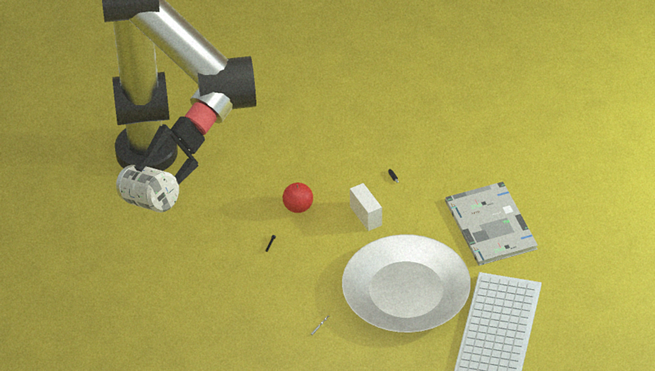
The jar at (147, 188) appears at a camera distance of 4.61 metres.
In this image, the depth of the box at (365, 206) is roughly 4.94 metres.
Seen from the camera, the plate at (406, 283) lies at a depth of 4.87 metres.
